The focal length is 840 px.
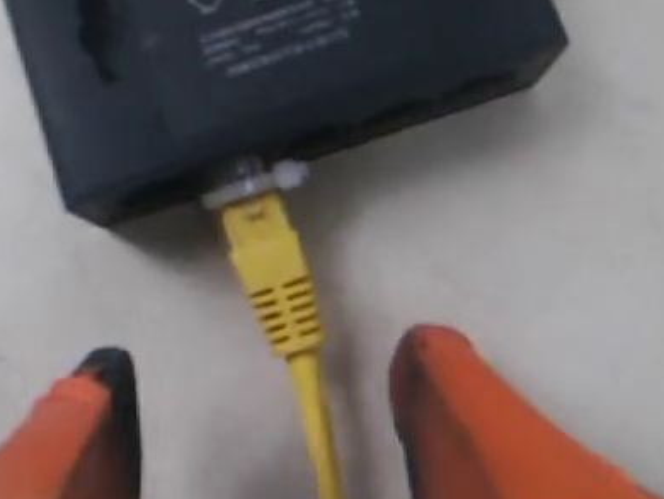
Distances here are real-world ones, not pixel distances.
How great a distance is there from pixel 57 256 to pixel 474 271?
74 millimetres

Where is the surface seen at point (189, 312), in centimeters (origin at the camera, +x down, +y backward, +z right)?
(1.1, -14.9, -2.5)

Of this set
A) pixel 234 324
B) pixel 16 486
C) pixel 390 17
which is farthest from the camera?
pixel 234 324

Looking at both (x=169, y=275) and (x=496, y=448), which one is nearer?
(x=496, y=448)

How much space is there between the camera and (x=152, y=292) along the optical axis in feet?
0.489

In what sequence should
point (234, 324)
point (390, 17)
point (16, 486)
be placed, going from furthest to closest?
1. point (234, 324)
2. point (390, 17)
3. point (16, 486)

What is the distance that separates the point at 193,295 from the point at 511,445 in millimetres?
75

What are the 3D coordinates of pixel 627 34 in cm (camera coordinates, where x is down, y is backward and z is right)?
(-3.9, -15.4, 5.3)

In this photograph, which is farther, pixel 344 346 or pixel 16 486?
pixel 344 346

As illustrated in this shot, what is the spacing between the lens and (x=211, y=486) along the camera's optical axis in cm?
14.6

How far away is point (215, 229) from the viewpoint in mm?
150

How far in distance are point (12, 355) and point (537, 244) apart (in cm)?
9.5

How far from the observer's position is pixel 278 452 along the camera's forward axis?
14.7 cm

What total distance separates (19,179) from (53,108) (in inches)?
1.18

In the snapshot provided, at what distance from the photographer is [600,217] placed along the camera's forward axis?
15.1cm

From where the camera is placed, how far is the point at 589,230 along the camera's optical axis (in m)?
0.151

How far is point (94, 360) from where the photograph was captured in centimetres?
11.0

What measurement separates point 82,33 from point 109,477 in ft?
0.220

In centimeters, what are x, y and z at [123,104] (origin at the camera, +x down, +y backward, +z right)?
(-2.2, -12.6, -3.2)

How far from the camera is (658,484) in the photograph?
0.482ft

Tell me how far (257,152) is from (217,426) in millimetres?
49

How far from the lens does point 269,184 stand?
132mm

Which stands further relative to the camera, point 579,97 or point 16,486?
point 579,97
